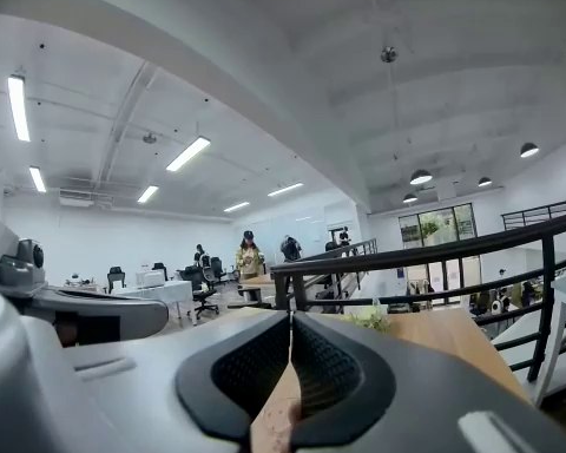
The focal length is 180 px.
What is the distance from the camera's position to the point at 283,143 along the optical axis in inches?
69.14

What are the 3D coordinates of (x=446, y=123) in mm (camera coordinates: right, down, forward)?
(4069, -2653, 3087)

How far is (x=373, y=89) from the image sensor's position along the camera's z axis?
2556 millimetres

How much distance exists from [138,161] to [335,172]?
4.63 metres

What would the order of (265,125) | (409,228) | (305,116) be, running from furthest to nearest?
(409,228) > (305,116) > (265,125)

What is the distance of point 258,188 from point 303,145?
496.4 centimetres

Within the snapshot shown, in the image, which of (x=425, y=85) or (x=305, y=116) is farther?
(x=425, y=85)

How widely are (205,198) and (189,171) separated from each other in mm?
1946

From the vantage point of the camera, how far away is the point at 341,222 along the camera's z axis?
5.55 m

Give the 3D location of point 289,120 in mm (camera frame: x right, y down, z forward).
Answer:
(49, -964, 1492)

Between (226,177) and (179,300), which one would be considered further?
(226,177)

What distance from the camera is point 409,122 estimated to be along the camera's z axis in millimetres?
3284

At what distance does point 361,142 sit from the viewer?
13.662 feet

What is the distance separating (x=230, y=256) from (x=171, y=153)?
445.8 centimetres

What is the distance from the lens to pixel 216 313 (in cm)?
323.8

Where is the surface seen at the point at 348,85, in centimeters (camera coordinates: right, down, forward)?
(110.7, -248.5, 252.6)

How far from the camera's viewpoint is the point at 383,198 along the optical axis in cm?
584.0

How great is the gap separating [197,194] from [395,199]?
23.496ft

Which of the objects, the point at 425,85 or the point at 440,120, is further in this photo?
the point at 440,120

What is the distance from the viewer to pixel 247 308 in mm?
1122

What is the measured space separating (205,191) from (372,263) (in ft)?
21.28

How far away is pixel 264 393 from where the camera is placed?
0.07 m

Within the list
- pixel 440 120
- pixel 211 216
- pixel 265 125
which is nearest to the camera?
pixel 265 125
